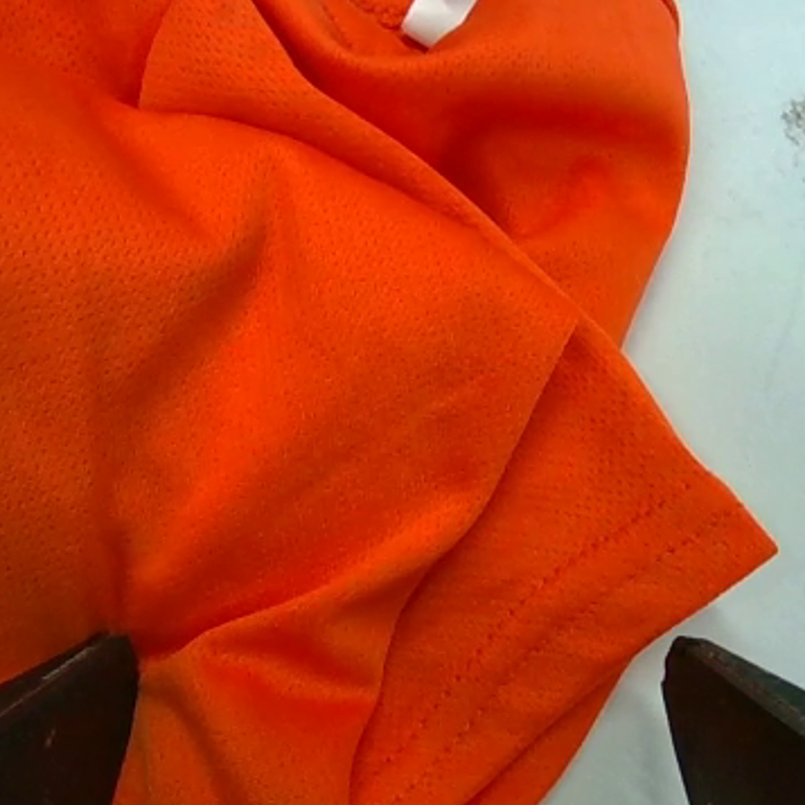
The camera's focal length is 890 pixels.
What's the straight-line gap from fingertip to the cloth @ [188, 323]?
63 millimeters
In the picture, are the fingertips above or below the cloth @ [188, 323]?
below
